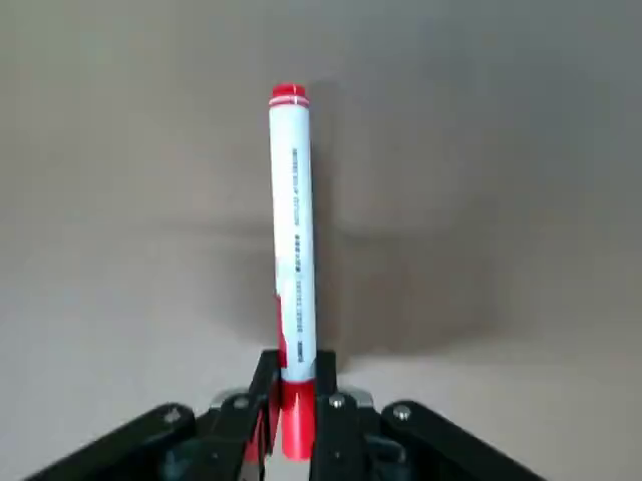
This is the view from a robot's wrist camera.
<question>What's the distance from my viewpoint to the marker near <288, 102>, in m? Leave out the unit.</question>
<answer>0.145</answer>
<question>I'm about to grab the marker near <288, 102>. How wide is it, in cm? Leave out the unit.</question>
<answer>1.4</answer>
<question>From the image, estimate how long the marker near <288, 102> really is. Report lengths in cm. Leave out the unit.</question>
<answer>14.1</answer>
